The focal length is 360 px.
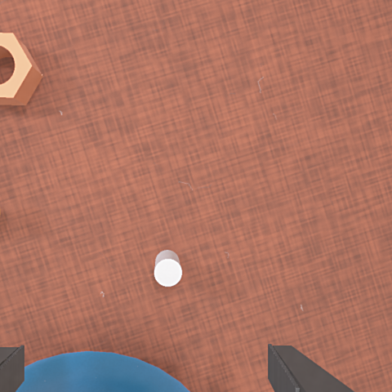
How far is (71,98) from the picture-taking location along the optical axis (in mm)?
233

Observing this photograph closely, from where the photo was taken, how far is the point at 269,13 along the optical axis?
24.5 cm

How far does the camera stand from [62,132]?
0.765ft

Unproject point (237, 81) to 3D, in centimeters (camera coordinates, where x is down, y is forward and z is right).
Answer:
(-7.8, 24.4, 2.8)

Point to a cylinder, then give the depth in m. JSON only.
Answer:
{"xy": [167, 268], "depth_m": 0.210}

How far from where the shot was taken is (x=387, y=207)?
0.26 m

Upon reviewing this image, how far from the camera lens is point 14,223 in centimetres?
23.1

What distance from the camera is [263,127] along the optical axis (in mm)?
246

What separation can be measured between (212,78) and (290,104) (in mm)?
56

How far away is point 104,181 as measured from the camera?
236mm

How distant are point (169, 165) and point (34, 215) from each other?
0.313 feet

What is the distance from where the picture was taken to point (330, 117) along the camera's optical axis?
250 millimetres

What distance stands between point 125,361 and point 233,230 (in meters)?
0.11

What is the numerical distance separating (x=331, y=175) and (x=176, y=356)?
164mm

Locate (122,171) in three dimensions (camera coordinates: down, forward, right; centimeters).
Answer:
(-1.7, 23.7, -5.0)
